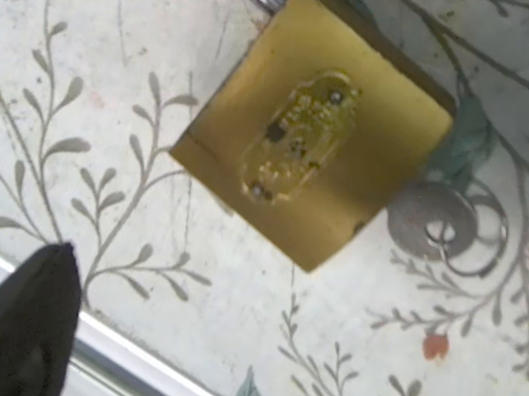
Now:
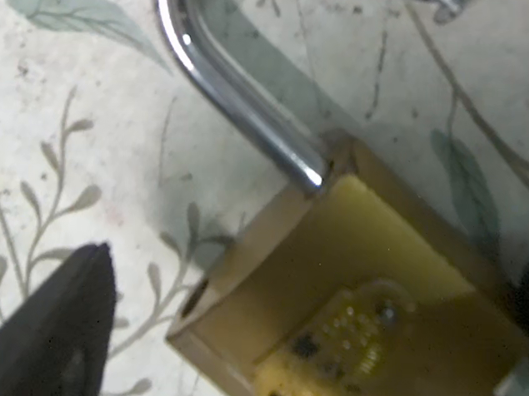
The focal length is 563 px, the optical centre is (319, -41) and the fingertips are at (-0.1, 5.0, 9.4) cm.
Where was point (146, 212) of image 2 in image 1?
[119, 90]
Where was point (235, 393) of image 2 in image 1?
[223, 192]
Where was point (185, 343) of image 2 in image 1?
[182, 149]
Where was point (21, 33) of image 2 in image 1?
out of view
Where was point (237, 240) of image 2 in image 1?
[190, 93]
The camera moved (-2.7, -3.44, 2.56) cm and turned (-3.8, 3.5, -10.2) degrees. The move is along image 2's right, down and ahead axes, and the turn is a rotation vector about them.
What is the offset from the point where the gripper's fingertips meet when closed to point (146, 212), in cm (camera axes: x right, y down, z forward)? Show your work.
In image 1: (119, 90)
Lens distortion: small
Without the rotation = (119, 90) rotated by (3.8, -3.5, 10.2) degrees = (65, 13)
Shift in y = 13 - 212 = -199 px
Pixels from centre = 13 - (-41) = 54 px
Depth = (focal length * move down - pixels from centre * move ahead) / shift = (563 * (-3.44) - 54 * 2.56) / (-199) = (-1936.72 - 138.24) / (-199) = -2074.96 / (-199) = 10.4 cm
Right of the camera ≈ -3.2 cm
Down from the camera ≈ 4.4 cm
From the fingertips = (right, down, depth) - fingertips = (-3.2, 4.4, 10.4) - (-0.1, 5.0, 9.4) = (-3.1, -0.6, 1.0) cm
Would the fingertips close on that exact spot? maybe
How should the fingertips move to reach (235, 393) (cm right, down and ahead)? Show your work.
In image 1: (223, 192)
Lens distortion: small
Without the rotation = (223, 192) rotated by (3.8, -3.5, 10.2) degrees = (154, 129)
Shift in y = 129 - 393 = -264 px
Pixels from centre = 129 - (-41) = 170 px
Depth = (focal length * move down - pixels from centre * move ahead) / shift = (563 * (-3.44) - 170 * 2.56) / (-264) = (-1936.72 - 435.2) / (-264) = -2371.92 / (-264) = 9.0 cm
Right of the camera ≈ -1.3 cm
Down from the camera ≈ 6.6 cm
From the fingertips = (right, down, depth) - fingertips = (-1.3, 6.6, 9.0) - (-0.1, 5.0, 9.4) = (-1.2, 1.6, -0.4) cm
Would the fingertips close on that exact spot? maybe
